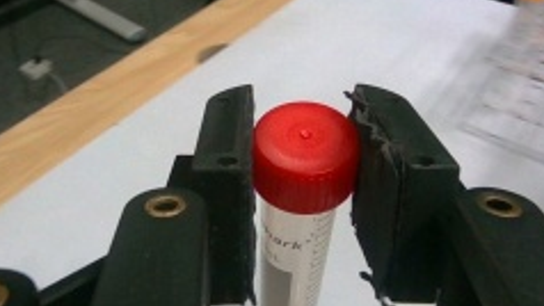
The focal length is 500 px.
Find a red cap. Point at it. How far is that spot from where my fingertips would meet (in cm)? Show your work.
Where the fingertips would meet: at (301, 141), depth ≈ 11.2 cm
Red cap: at (305, 135), depth ≈ 8.9 cm
Forward = object depth - fingertip depth = 8.9 - 11.2 = -2.3 cm
Right of the fingertips ≈ -0.1 cm
Down from the fingertips ≈ -0.2 cm
Straight-line distance = sqrt(forward^2 + right^2 + down^2) = sqrt((-2.3)^2 + (-0.1)^2 + (-0.2)^2) = 2.3 cm
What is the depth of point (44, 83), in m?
1.49
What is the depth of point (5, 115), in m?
1.39
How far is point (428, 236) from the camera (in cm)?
7.5
